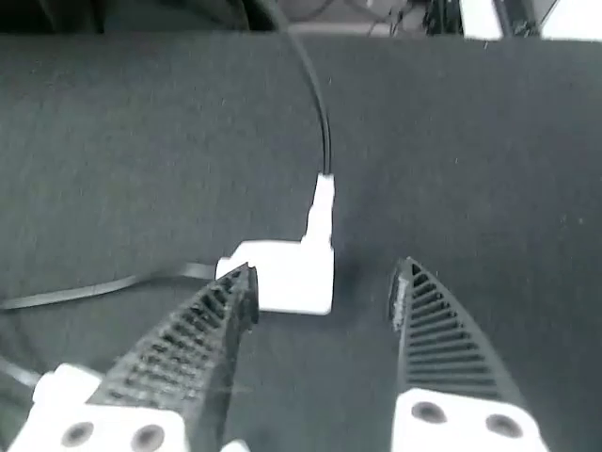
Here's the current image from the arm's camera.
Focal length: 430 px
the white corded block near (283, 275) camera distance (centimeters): 19
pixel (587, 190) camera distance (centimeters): 23
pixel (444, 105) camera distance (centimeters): 25
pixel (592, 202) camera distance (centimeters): 22
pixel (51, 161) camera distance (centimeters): 25
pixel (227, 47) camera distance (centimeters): 28
